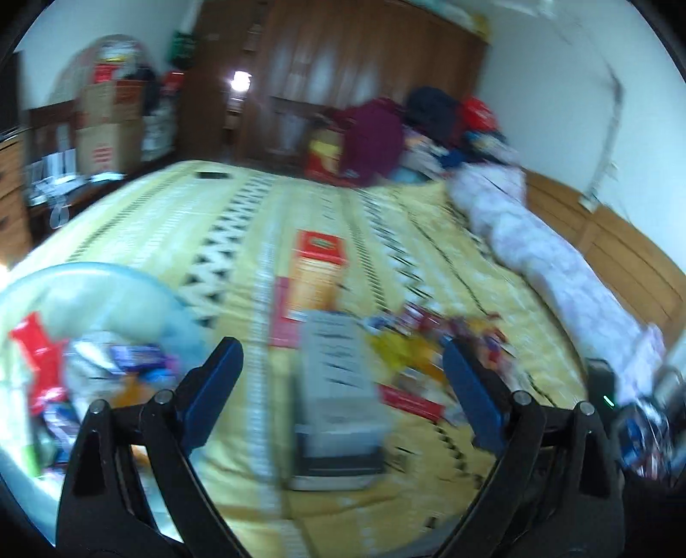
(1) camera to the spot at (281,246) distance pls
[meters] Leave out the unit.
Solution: 0.643
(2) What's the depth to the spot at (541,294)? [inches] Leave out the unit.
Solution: 26.3
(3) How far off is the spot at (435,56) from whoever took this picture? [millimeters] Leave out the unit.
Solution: 1516
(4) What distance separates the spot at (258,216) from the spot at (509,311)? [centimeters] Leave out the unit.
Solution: 80.0
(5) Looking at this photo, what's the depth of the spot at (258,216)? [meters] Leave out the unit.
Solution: 0.745
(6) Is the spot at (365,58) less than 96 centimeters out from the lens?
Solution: No.
